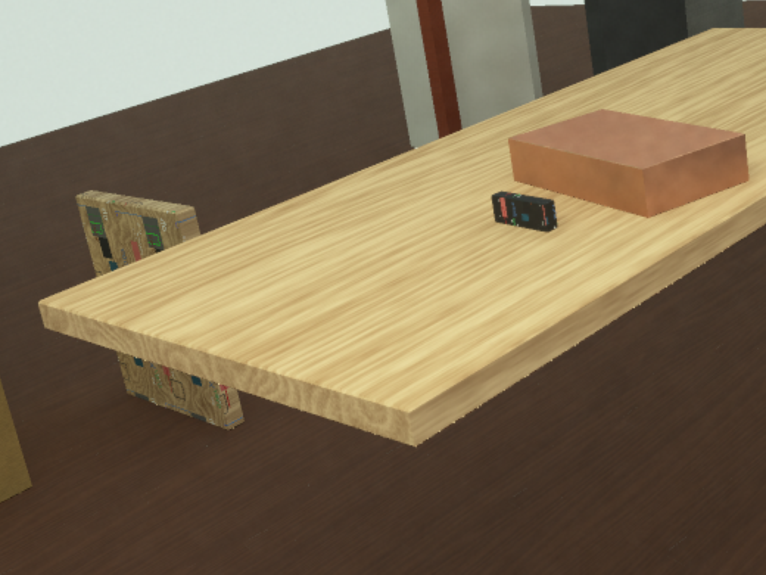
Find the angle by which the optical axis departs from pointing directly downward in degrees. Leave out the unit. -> 70
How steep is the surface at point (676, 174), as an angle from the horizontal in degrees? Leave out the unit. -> 90
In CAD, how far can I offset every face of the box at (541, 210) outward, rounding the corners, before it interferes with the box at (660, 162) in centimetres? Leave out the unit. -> 6.5
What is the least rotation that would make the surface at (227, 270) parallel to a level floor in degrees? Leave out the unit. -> 0
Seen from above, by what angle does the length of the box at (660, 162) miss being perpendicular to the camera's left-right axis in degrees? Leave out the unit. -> 24
